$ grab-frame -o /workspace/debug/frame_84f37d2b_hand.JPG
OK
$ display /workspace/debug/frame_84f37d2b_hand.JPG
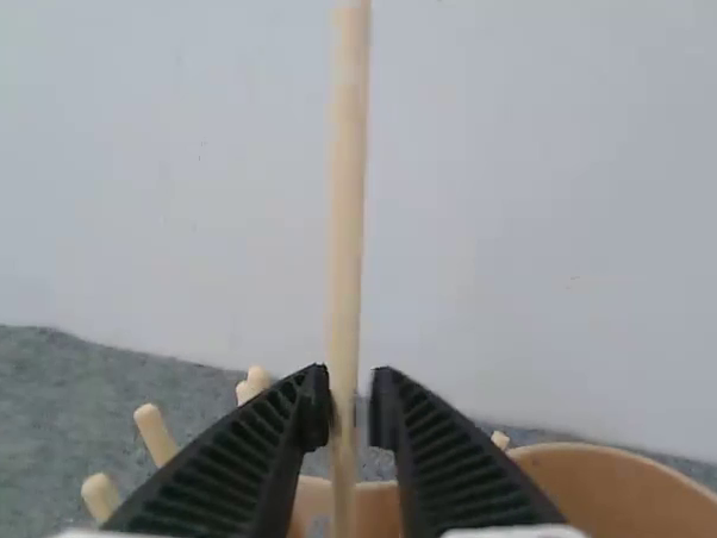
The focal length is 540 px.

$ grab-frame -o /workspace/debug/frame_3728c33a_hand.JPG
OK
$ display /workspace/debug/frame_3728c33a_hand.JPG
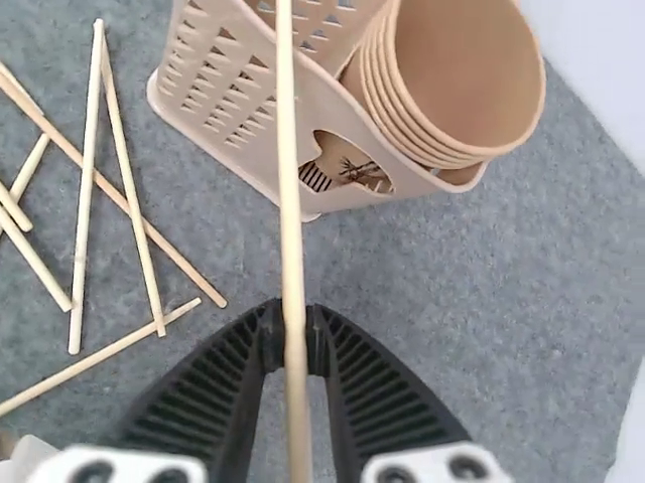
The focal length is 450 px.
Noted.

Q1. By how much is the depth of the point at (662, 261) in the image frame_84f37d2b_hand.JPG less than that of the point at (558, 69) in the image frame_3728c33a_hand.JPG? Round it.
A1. 13 cm

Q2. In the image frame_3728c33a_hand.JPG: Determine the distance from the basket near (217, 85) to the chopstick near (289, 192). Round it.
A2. roughly 11 cm

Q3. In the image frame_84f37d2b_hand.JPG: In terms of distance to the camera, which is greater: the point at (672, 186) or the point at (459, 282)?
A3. the point at (459, 282)

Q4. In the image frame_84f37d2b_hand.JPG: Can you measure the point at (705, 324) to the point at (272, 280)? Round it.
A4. roughly 31 cm

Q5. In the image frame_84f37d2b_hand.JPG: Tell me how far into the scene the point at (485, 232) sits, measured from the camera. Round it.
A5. roughly 36 cm

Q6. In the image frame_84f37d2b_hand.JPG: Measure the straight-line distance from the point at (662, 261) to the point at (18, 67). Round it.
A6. roughly 44 cm

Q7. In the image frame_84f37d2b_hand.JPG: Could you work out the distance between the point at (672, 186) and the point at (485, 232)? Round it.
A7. roughly 11 cm

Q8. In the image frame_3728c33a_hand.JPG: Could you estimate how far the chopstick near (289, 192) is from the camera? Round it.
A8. roughly 14 cm

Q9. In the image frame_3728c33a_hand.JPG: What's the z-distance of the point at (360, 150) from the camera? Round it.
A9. roughly 21 cm

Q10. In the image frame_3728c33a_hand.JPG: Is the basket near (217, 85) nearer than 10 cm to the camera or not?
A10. no

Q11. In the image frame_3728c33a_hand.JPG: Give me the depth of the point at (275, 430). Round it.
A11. roughly 31 cm

